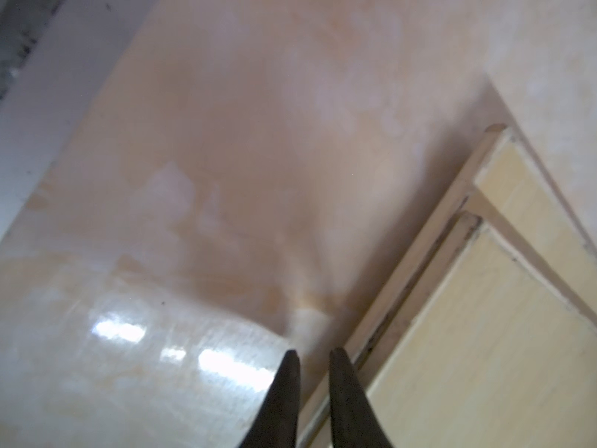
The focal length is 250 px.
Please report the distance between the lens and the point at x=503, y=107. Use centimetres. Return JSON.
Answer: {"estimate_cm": 10}
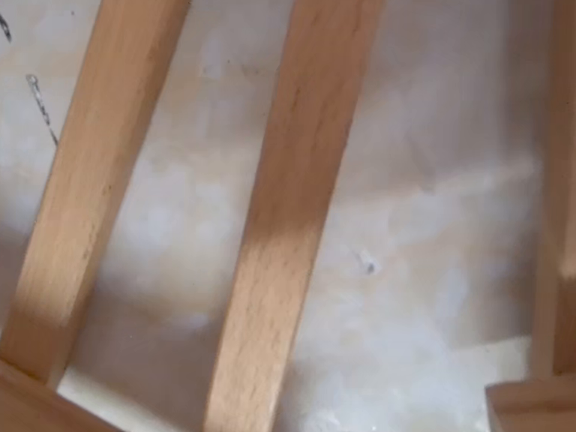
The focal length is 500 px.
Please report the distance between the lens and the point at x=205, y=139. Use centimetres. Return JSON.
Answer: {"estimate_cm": 15}
